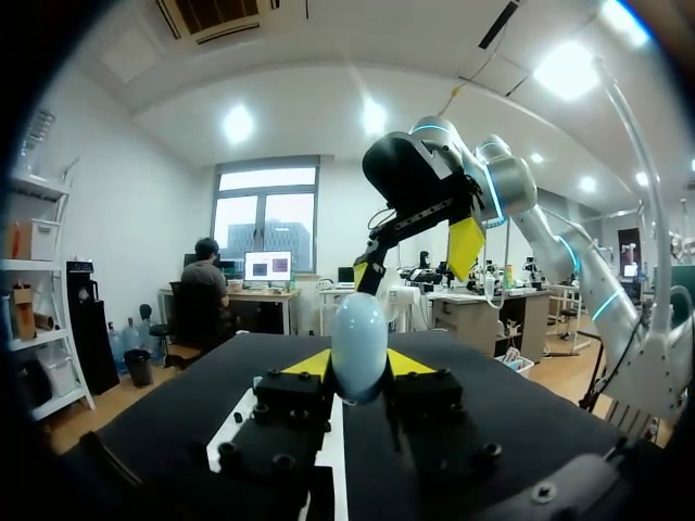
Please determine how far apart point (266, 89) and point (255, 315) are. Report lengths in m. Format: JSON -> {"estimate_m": 2.17}
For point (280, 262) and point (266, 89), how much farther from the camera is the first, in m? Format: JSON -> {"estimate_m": 0.91}
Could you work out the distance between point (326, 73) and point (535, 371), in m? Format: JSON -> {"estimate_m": 2.93}
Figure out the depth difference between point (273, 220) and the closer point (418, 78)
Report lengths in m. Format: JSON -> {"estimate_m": 1.62}
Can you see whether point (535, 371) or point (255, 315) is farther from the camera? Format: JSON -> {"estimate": "point (255, 315)"}
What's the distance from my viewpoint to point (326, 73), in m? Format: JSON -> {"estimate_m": 1.33}
